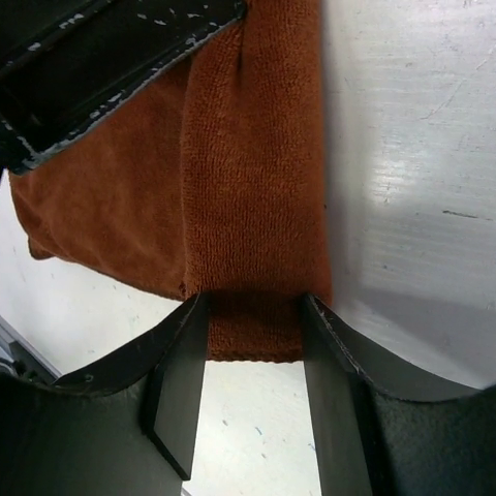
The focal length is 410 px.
Left or right: where is the brown cloth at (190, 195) relative to the jaws?
=> left
Guess how far the brown cloth is from the lens. Use inches.
=> 5.6
